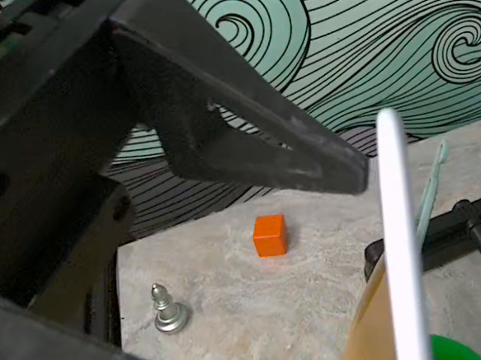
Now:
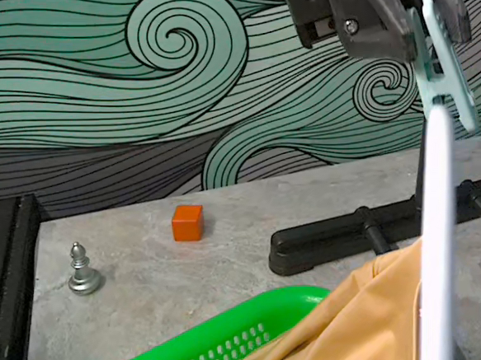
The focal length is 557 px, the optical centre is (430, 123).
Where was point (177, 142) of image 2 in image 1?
hidden
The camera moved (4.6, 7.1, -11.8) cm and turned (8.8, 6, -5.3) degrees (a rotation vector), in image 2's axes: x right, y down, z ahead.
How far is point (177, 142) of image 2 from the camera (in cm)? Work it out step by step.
Match in image 1: hidden, so can't triangulate
Depth by eye ≈ 74.5 cm
